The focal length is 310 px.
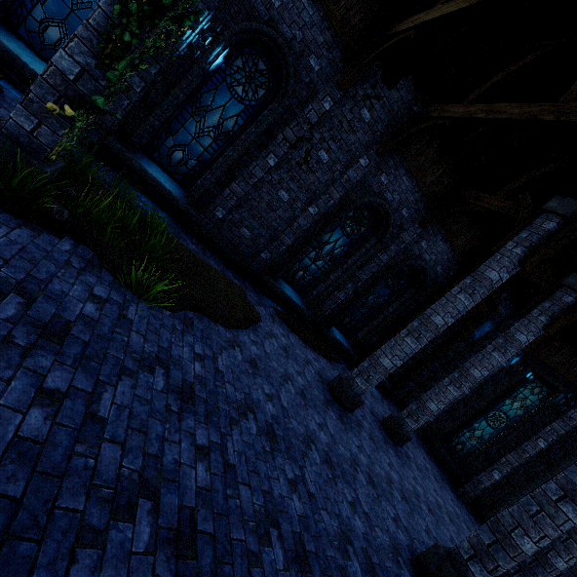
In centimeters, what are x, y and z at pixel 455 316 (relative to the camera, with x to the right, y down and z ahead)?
(412, 68, 753)

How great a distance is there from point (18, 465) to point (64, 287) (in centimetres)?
199

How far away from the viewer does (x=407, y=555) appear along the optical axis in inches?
197

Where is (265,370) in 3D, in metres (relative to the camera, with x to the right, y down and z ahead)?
(-0.43, 1.58, 5.94)

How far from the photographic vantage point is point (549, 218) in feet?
23.3

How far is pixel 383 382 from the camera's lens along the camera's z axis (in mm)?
13460

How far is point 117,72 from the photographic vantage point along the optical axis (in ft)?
12.1

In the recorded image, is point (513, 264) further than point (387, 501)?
Yes

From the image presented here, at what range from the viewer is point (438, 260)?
11.4 metres

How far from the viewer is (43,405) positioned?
2.36 meters

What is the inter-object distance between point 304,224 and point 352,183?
1.81m

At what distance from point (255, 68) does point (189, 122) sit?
2.03 m

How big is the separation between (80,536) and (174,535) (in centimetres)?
71

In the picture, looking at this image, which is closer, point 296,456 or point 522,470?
point 296,456

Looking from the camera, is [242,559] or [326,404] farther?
[326,404]

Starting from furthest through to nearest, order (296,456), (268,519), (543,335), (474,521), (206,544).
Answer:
(543,335) → (474,521) → (296,456) → (268,519) → (206,544)

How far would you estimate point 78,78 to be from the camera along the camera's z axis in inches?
145

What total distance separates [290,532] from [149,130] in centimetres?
803

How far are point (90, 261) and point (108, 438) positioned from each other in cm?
249

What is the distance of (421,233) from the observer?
10.6 m

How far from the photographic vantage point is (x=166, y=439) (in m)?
3.00

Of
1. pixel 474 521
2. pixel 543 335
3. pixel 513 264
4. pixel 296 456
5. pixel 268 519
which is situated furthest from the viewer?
pixel 543 335

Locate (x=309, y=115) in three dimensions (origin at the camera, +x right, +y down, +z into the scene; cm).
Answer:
(54, -435, 795)
